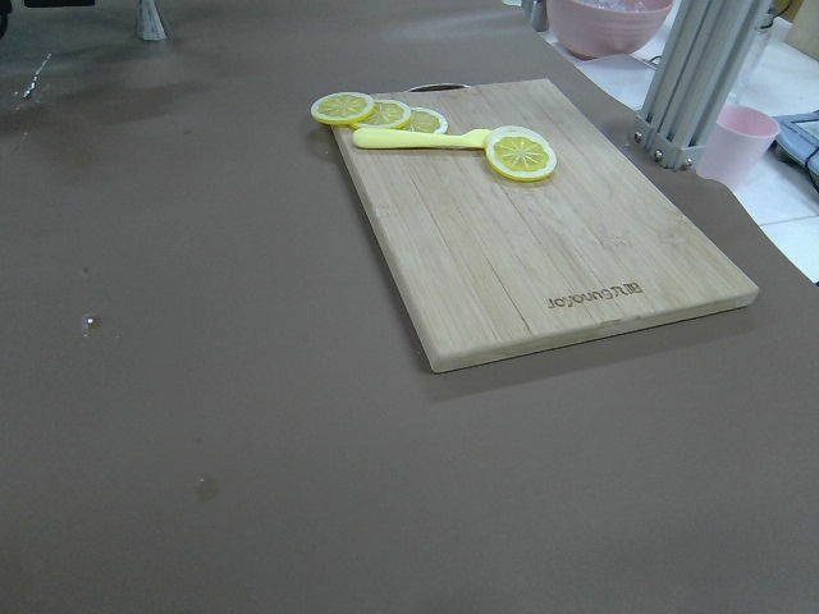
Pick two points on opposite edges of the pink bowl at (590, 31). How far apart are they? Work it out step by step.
Actual span ≈ 16.1 cm
Edges: (550, 29), (658, 29)
Span in the image = 658 - 550 = 108 px
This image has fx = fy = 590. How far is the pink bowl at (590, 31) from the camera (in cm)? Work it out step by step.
Distance from the camera = focal length · actual span / span in the image = 590 · 16.1 / 108 = 88.0 cm
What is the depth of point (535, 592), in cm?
27.6
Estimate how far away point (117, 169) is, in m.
0.49
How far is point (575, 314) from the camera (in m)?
0.38
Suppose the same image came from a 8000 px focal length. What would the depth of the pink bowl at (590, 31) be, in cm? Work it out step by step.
Distance from the camera = focal length · actual span / span in the image = 8000 · 16.1 / 108 = 1192.6 cm
